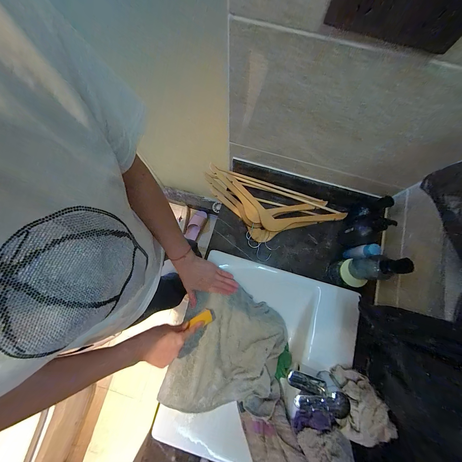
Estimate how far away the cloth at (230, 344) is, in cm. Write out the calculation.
Edges: (200, 292), (200, 413)
Actual size ≈ 31.2 cm
Size in pixels = 413 - 292 = 121 px
Focal length ≈ 200 px
Depth = focal length · actual size / size in pixels = 200 · 31.2 / 121 = 51.6 cm
